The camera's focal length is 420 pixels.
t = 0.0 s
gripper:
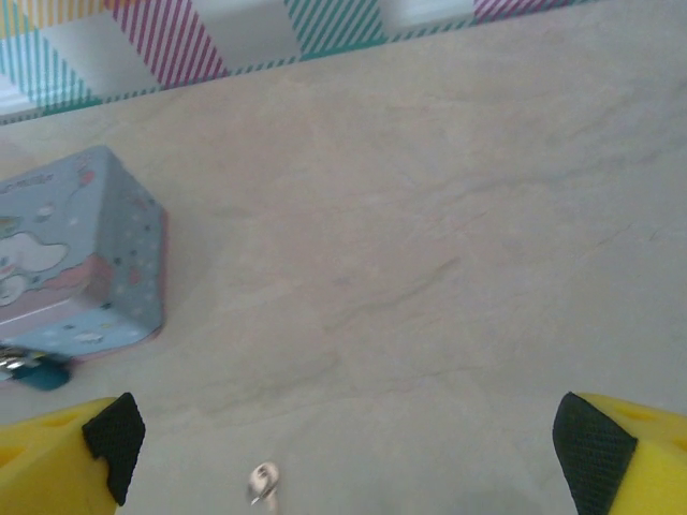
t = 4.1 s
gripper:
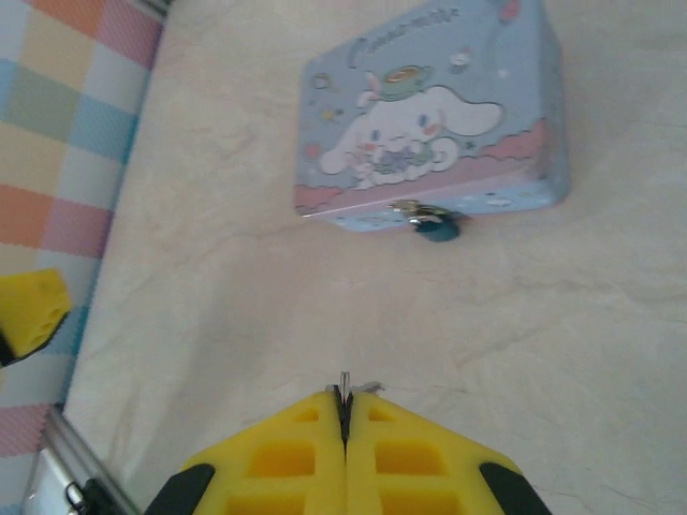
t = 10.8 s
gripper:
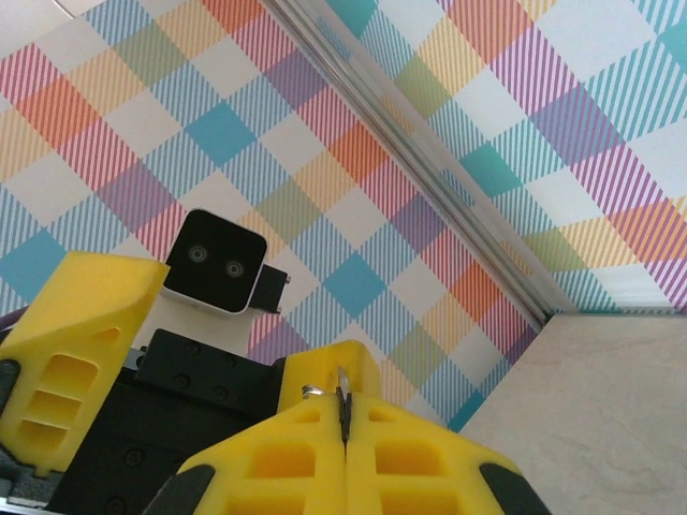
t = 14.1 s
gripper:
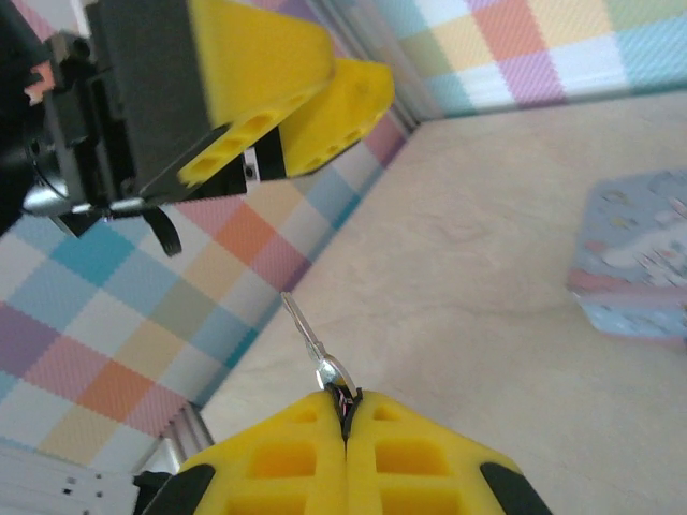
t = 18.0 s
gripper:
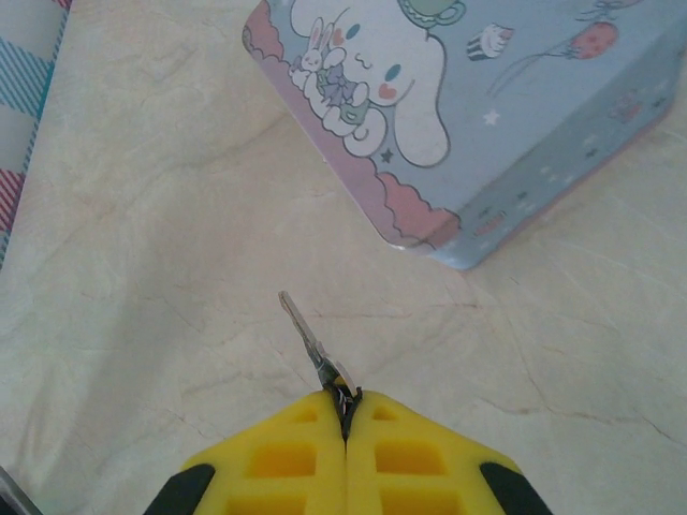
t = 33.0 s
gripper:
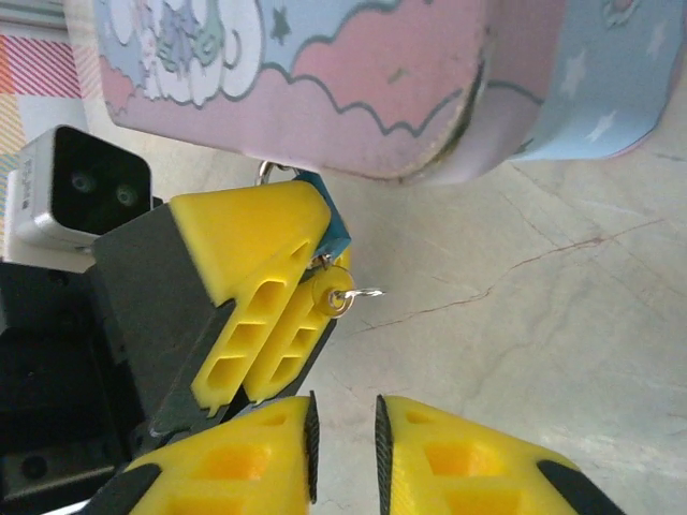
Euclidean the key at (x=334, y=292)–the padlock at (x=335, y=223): 24 mm.
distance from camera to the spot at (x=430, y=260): 148 mm.
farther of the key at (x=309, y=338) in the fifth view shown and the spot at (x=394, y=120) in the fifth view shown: The key at (x=309, y=338) in the fifth view shown.
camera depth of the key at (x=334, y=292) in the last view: 132 mm.
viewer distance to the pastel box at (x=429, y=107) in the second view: 253 mm.
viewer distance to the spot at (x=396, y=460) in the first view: 218 mm.
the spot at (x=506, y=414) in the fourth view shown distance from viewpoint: 394 mm.
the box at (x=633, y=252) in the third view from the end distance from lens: 331 mm.
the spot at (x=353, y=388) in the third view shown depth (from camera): 112 mm.
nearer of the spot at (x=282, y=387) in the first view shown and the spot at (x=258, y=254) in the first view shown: The spot at (x=282, y=387) in the first view shown.
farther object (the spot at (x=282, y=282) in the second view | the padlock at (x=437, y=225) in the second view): The spot at (x=282, y=282) in the second view.
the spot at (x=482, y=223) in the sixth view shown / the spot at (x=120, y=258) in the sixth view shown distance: 105 mm.
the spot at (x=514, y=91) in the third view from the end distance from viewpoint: 683 mm.
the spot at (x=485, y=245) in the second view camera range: 295 mm.
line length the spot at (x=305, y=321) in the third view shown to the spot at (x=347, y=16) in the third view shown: 515 mm.
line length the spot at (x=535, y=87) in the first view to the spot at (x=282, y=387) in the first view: 290 mm.
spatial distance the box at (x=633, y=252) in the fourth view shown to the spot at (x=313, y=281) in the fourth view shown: 513 mm.
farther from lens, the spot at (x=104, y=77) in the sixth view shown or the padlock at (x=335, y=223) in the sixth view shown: The spot at (x=104, y=77) in the sixth view shown.
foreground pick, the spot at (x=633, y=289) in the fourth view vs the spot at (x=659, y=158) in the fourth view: The spot at (x=633, y=289) in the fourth view.
